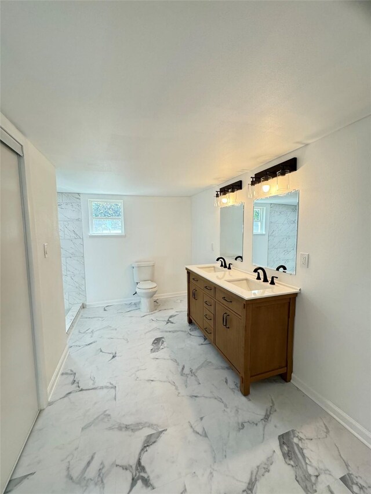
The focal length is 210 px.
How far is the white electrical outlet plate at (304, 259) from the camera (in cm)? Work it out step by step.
Edge pixels: (304, 253), (304, 267)
Physical span ≈ 13.0 cm
Span in pixels = 267 - 253 = 14 px
Depth = focal length · physical span / span in pixels = 210 · 13.0 / 14 = 195.0 cm
